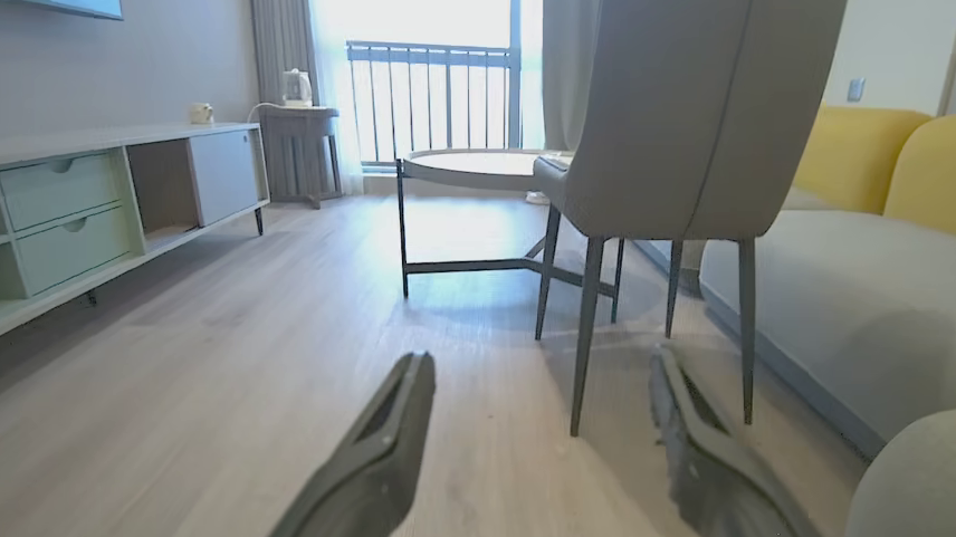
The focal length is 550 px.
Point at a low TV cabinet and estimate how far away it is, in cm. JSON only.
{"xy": [10, 236], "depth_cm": 117.6}
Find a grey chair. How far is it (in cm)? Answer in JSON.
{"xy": [694, 77], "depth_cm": 86.5}
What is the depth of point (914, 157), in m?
1.737
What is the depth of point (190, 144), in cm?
184.7
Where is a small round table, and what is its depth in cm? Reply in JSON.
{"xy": [470, 168], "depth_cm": 151.2}
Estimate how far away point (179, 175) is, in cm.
186.5
